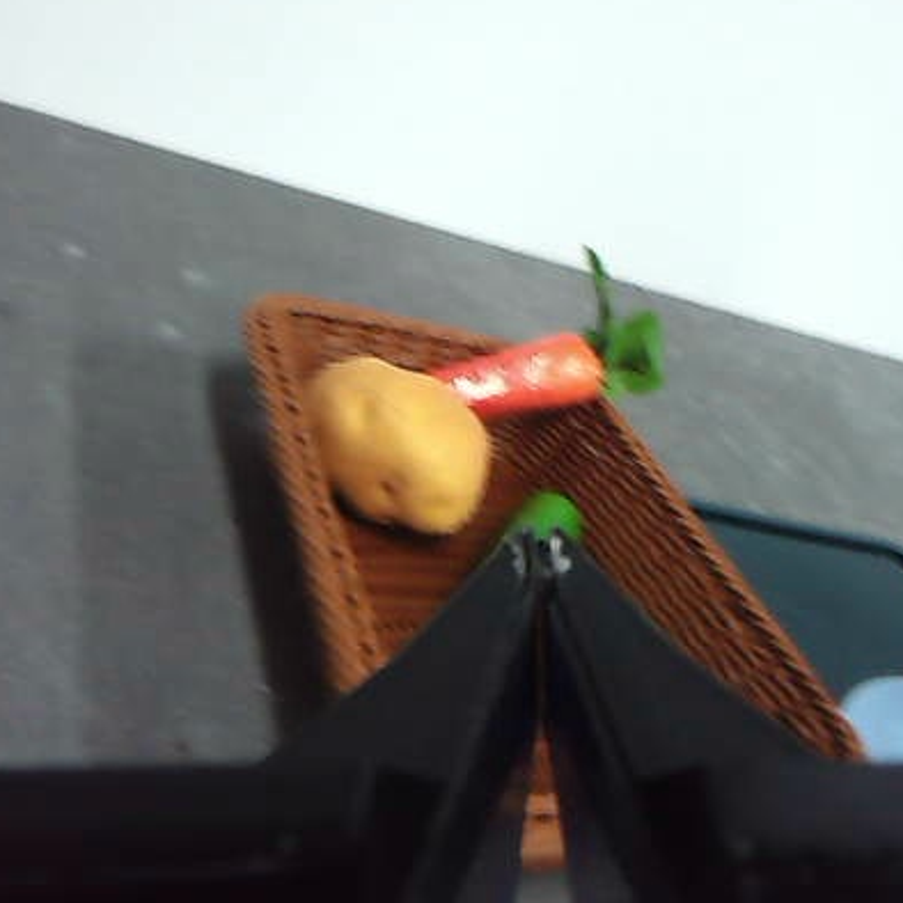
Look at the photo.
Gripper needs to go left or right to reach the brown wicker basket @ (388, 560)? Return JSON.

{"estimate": "left"}

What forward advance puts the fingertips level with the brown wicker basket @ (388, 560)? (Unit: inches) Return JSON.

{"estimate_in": 10.2}

